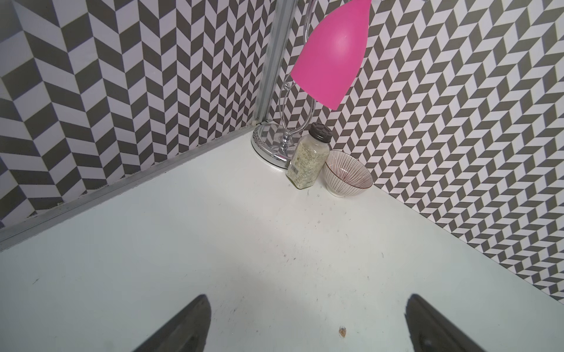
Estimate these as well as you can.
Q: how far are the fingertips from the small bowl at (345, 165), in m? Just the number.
0.389

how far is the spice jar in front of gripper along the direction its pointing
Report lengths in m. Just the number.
0.281

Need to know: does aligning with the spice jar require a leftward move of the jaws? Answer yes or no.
No

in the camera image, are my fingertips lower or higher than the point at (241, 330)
Higher

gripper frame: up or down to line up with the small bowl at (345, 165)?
down

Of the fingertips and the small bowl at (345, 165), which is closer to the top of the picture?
The small bowl at (345, 165)

